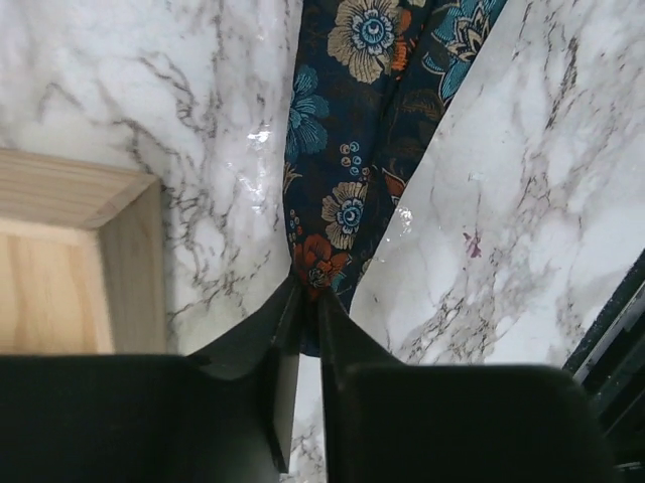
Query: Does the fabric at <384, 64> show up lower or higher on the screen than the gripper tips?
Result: higher
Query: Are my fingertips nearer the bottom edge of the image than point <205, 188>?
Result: yes
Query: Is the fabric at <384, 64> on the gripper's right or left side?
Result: right
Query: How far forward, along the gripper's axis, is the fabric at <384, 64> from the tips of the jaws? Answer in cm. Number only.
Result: 4.6
